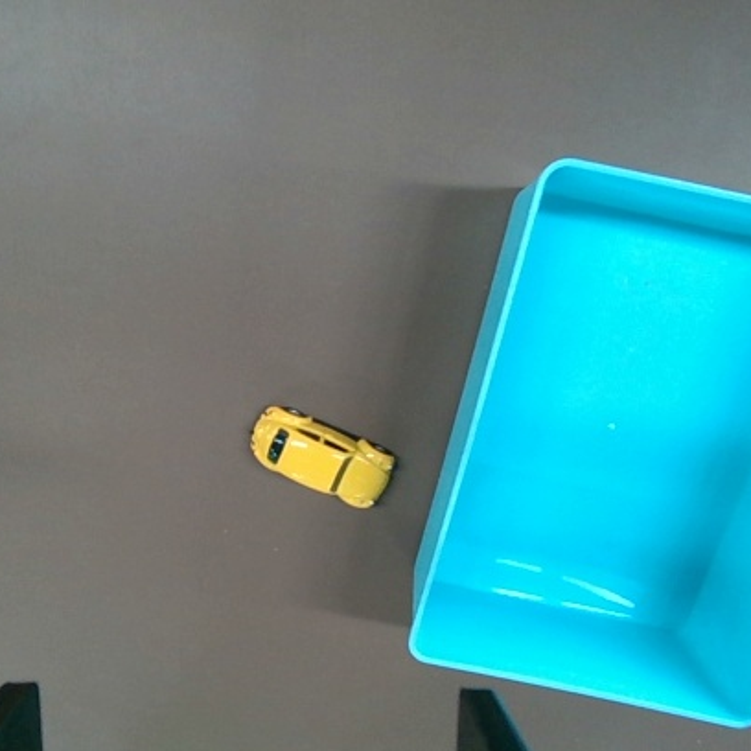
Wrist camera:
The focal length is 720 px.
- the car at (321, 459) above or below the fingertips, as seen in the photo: Above
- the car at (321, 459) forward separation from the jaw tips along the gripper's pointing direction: 35 centimeters
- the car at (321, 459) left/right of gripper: Right
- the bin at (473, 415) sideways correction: 11 centimeters right
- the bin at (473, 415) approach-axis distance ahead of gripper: 26 centimeters
